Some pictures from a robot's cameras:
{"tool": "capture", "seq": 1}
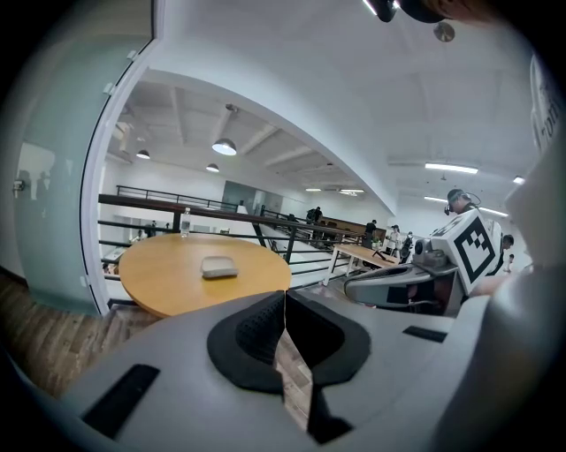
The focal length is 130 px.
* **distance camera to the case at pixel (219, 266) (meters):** 0.57
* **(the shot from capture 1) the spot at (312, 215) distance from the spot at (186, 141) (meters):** 6.73
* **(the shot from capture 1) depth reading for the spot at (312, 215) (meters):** 5.98
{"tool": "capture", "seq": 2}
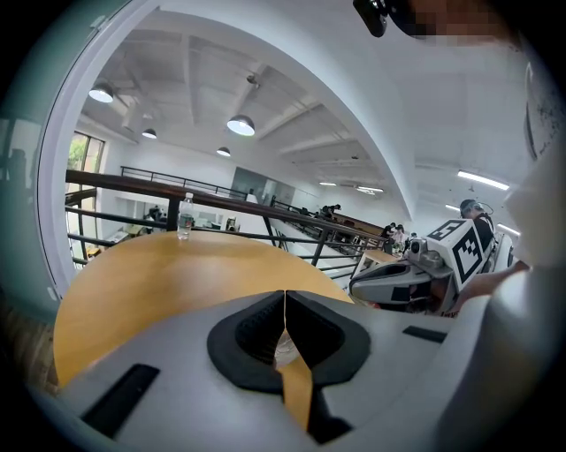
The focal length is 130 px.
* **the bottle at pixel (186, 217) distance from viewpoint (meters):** 0.55
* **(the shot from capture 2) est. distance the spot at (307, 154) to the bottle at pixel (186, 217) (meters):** 5.86
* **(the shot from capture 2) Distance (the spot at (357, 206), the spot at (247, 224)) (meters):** 5.16
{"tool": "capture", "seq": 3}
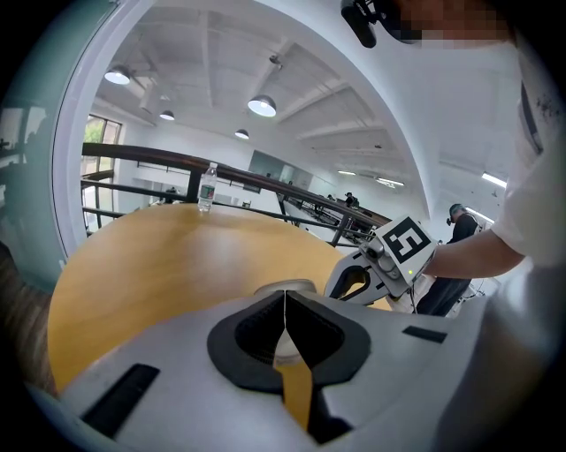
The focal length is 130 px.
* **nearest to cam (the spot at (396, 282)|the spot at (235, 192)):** spot at (396, 282)
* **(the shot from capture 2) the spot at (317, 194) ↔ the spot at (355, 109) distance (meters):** 6.54
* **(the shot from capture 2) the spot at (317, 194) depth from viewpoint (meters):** 7.54
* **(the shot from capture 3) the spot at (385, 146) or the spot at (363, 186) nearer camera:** spot at (385, 146)
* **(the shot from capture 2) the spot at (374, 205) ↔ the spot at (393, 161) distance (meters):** 4.23
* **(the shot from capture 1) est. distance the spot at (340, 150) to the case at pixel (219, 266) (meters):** 2.48
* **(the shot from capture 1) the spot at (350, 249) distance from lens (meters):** 2.18
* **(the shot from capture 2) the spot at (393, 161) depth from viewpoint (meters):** 1.98
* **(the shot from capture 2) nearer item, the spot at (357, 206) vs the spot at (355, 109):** spot at (355, 109)
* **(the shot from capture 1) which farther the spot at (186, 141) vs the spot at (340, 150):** spot at (186, 141)
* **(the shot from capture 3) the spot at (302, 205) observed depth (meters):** 6.05
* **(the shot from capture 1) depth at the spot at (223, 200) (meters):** 6.18
